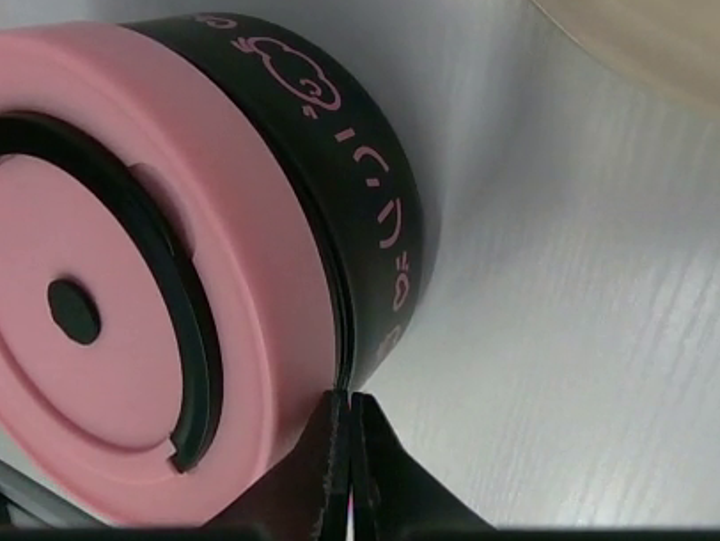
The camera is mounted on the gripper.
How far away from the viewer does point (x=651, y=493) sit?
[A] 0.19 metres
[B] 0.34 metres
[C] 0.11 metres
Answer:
A
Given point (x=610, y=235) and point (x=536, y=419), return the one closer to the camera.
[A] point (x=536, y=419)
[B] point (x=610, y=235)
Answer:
B
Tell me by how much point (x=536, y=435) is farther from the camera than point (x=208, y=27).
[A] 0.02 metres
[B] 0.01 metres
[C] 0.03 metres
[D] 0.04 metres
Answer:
D
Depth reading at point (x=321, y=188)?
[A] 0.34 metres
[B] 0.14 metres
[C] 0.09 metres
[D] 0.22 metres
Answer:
B
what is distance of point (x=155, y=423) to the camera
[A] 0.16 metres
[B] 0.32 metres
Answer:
A
